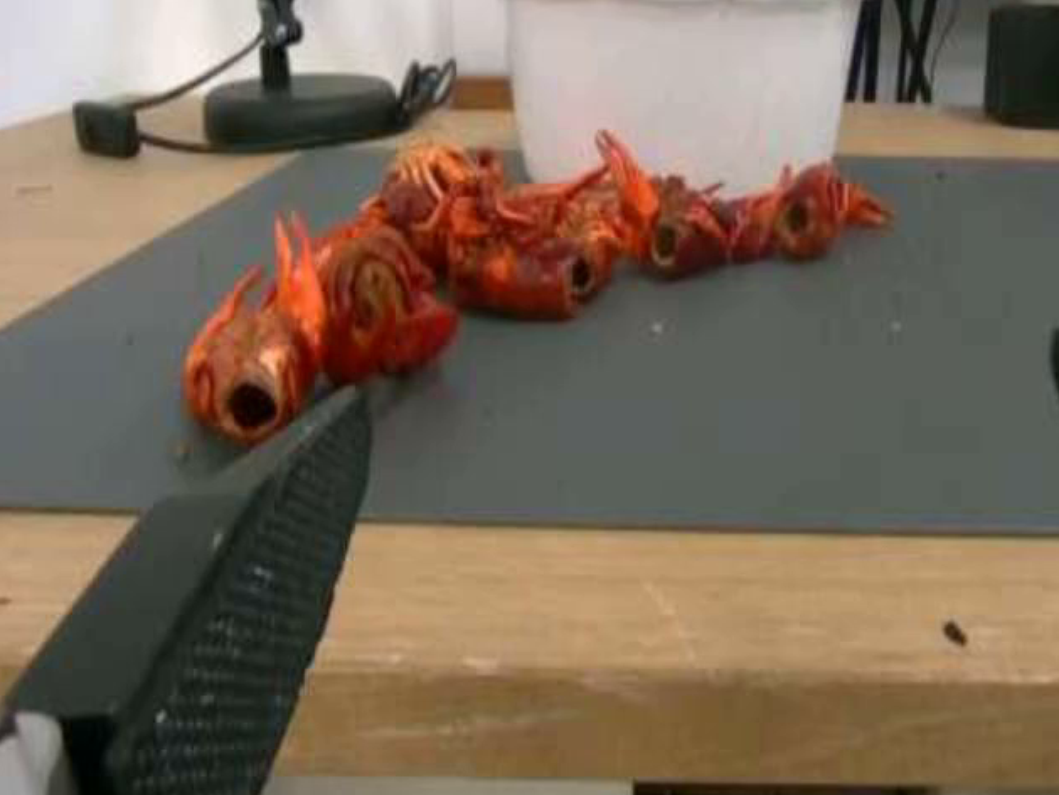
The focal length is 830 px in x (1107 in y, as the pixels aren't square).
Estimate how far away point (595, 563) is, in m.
0.195
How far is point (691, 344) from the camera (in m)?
0.299
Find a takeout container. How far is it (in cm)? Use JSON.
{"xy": [714, 71], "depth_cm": 39.7}
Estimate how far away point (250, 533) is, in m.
0.087
